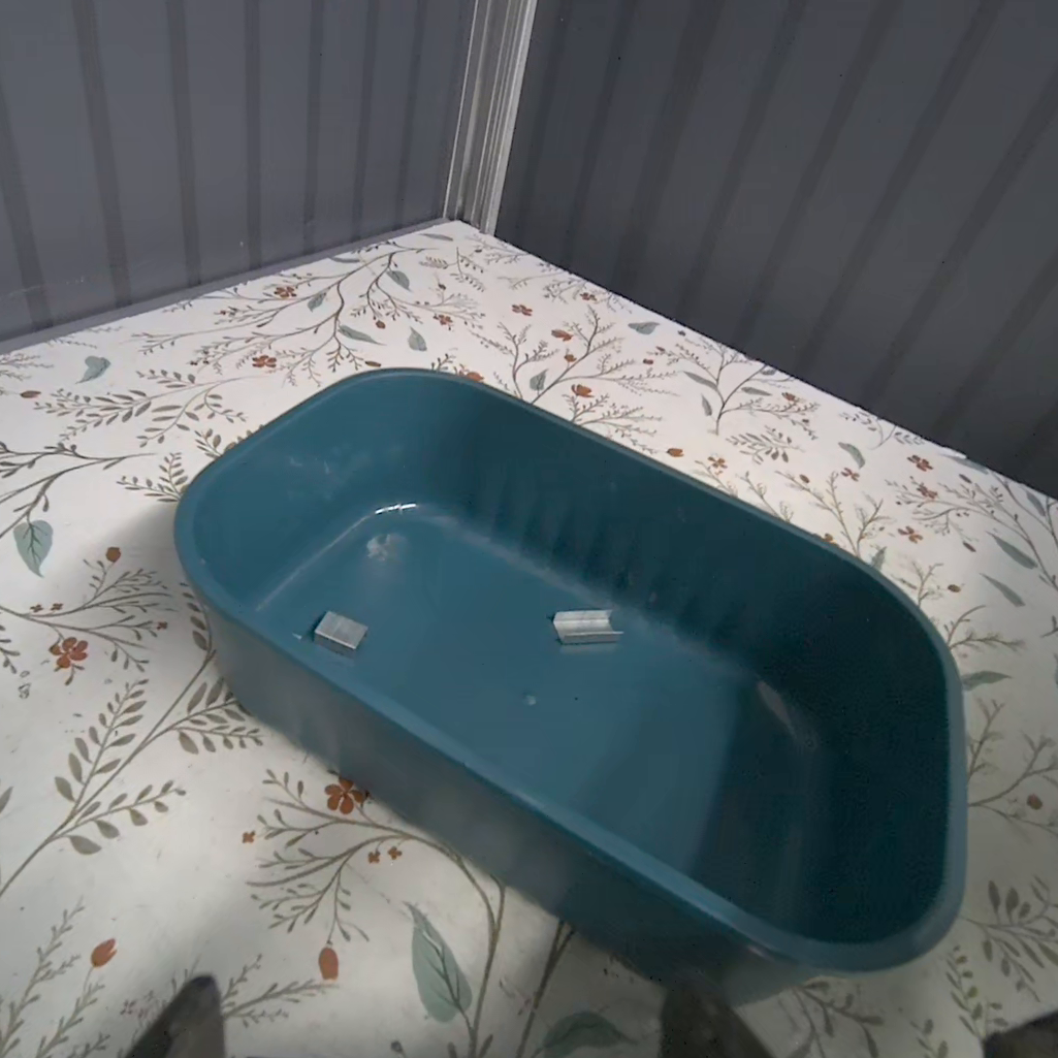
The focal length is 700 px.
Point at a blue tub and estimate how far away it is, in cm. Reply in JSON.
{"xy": [705, 779], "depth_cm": 26.2}
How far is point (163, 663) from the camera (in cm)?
25.9
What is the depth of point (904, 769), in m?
0.23
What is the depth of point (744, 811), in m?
0.26
